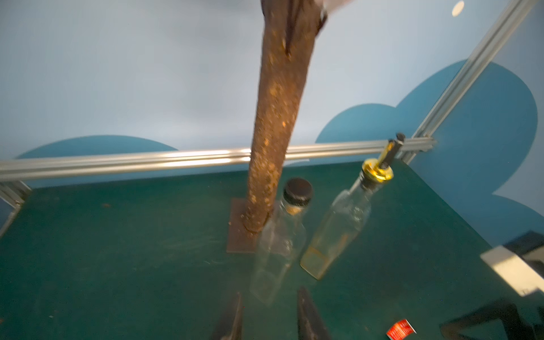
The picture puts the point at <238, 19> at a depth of 0.35 metres.
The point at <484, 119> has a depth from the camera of 0.53 metres.
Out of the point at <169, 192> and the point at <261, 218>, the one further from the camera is the point at <169, 192>.
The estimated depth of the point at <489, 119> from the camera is 0.52 metres.
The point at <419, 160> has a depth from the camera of 0.70 metres.
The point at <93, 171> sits 0.42 metres from the camera.
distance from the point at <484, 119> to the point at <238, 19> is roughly 0.69 metres
